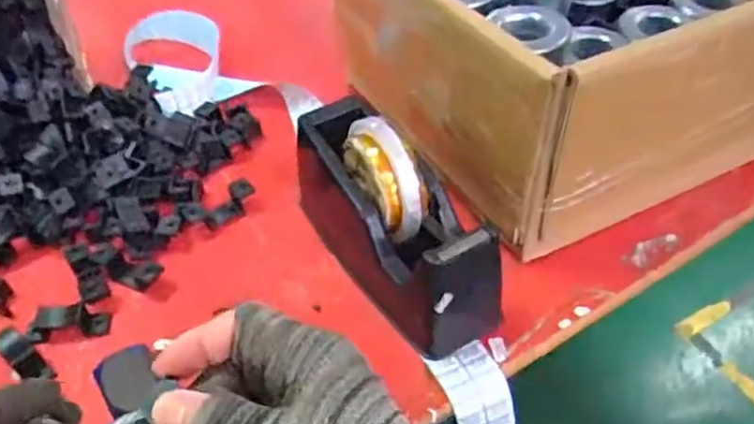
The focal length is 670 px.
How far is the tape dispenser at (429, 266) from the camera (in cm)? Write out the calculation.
Edge pixels: (297, 123), (498, 327)
Physical size ~ 21.5 cm
Size in the image = sqrt((498 - 297)**2 + (327 - 123)**2) = 286 px
Depth = focal length * physical size / size in the image = 670 * 21.5 / 286 = 50.4 cm
